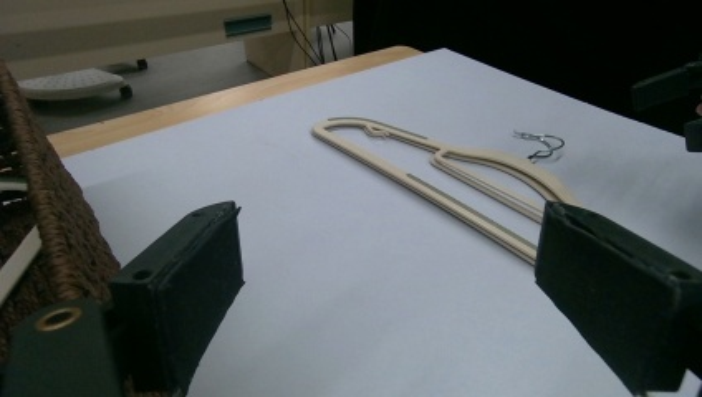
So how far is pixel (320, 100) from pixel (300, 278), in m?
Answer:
About 0.293 metres.
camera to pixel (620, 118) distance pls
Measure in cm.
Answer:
About 50.3 centimetres.
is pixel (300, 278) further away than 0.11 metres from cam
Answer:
Yes.
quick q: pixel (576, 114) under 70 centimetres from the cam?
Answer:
Yes.
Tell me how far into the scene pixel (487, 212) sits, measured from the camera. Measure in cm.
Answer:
About 33.6 centimetres.
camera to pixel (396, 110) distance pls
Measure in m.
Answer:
About 0.479 metres.
